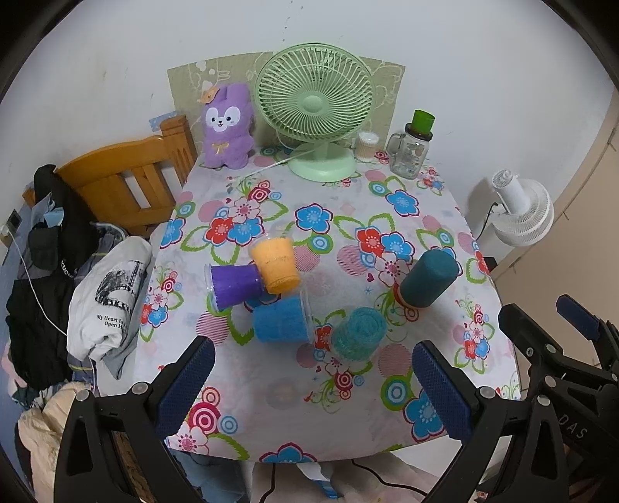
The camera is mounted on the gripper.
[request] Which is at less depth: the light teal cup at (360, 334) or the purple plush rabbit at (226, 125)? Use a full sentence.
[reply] Comparing the light teal cup at (360, 334) and the purple plush rabbit at (226, 125), the smaller distance from the camera belongs to the light teal cup.
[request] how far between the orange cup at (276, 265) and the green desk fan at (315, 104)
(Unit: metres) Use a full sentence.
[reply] The real-world distance between the orange cup at (276, 265) and the green desk fan at (315, 104) is approximately 0.277 metres.
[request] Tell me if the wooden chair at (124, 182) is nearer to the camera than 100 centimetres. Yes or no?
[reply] Yes
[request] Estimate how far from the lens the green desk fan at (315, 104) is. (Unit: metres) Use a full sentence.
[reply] Relative to the camera, the green desk fan at (315, 104) sits at a depth of 0.330 metres.
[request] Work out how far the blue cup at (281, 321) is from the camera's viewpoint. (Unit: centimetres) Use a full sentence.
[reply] Measured from the camera, the blue cup at (281, 321) is 29.9 centimetres away.
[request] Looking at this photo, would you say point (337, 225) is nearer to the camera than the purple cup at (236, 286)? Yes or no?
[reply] No
